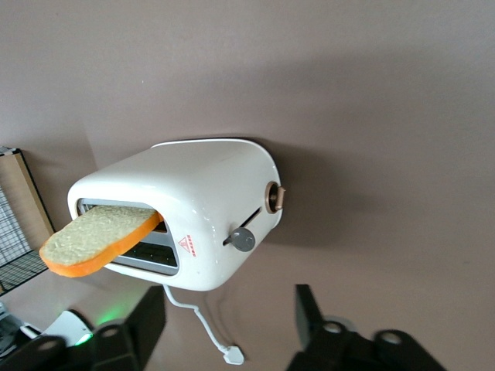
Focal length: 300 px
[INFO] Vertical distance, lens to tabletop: 34.1 cm.
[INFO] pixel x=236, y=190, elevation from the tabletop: 10.2 cm.
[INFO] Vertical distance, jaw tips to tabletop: 24.1 cm.
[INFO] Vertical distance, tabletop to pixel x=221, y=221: 14.1 cm.
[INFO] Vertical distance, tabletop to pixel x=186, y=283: 16.0 cm.
